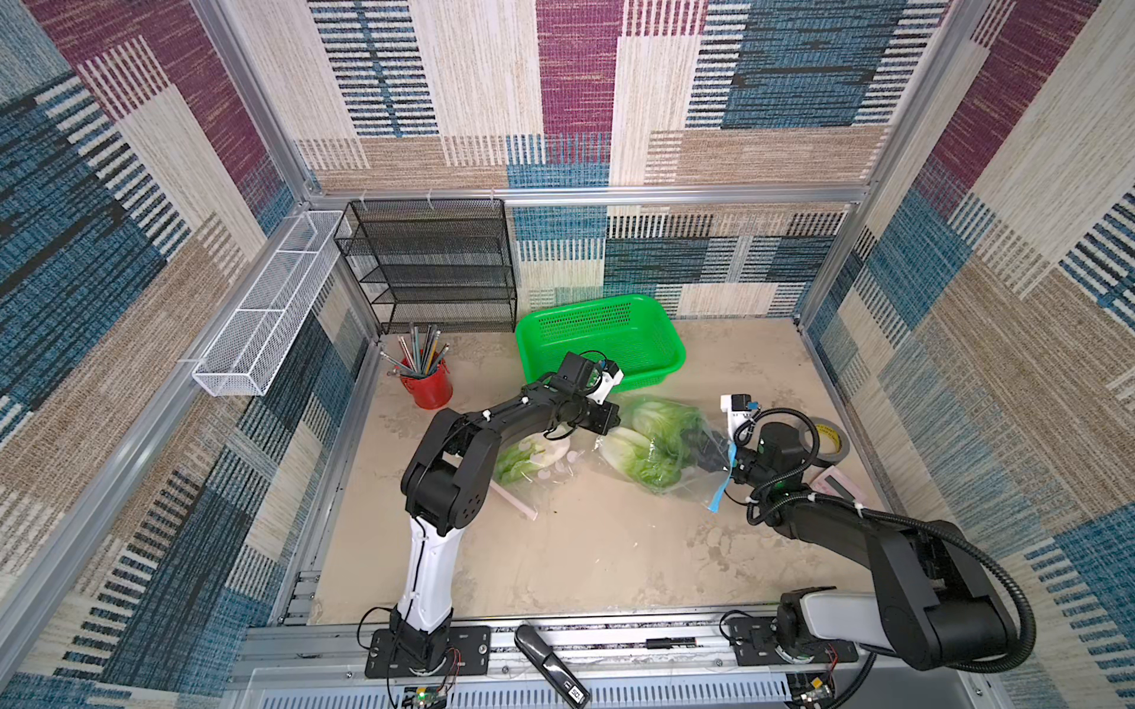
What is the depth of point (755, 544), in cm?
86.1
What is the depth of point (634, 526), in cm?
88.0
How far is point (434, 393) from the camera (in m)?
1.065
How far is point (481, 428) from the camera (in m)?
0.579
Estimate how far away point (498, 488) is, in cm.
86.7
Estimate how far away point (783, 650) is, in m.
0.733
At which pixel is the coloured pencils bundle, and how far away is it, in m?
(428, 358), 1.024 m
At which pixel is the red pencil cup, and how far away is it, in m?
(433, 391), 1.060 m
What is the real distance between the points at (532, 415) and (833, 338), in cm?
87.9
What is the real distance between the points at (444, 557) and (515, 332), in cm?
60.3
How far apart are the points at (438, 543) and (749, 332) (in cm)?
97.2
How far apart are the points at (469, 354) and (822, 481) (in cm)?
86.3
